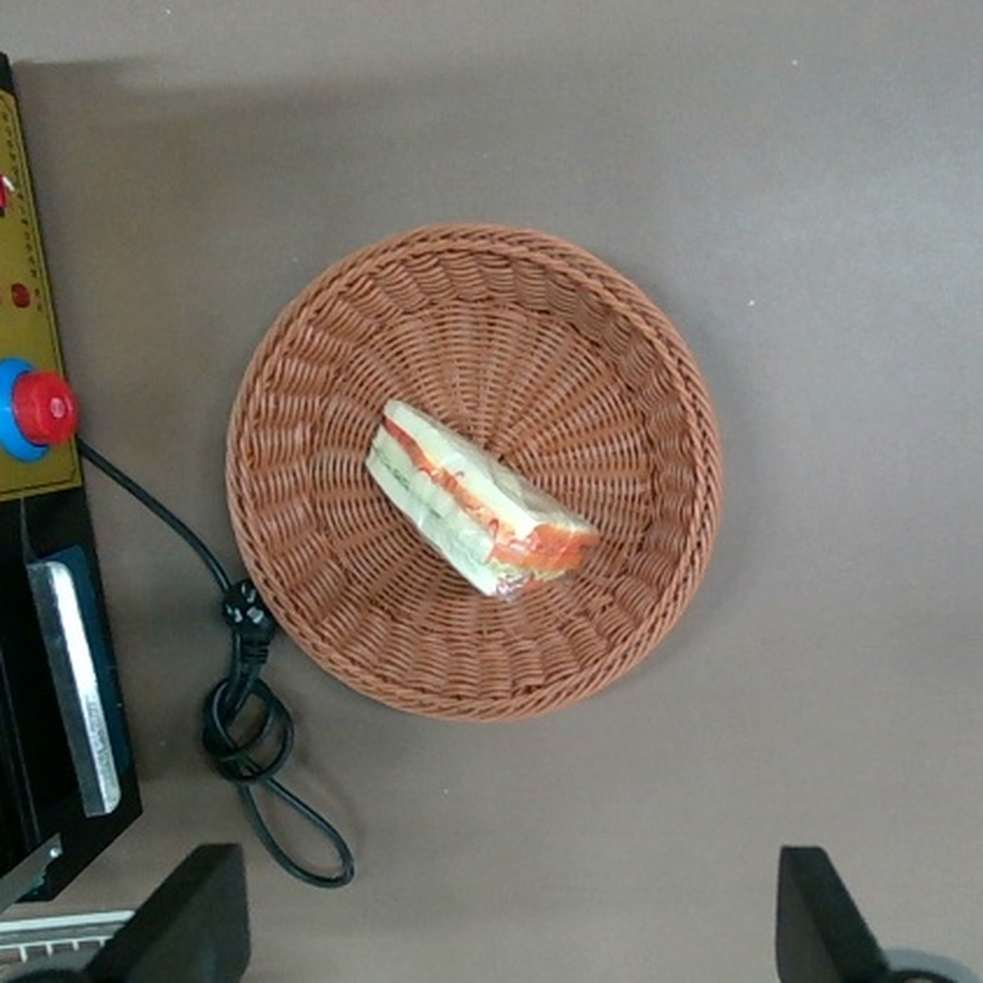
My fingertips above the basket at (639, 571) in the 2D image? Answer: no
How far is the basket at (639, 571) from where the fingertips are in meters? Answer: 0.415 metres
